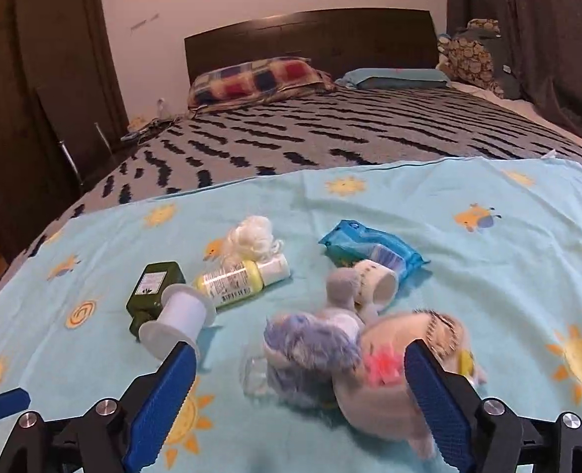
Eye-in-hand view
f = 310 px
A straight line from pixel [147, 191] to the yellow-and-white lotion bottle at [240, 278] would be 17.2 inches long.
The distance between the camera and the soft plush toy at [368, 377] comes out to 4.7 inches.
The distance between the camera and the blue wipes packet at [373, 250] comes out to 9.9 inches.
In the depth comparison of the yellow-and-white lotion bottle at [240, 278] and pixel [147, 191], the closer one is the yellow-and-white lotion bottle at [240, 278].
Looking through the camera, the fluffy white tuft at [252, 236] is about 10.7 inches away.
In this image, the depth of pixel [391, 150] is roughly 20.6 inches.
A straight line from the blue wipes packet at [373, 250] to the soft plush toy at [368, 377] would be 5.8 inches long.
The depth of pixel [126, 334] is 9.6 inches.
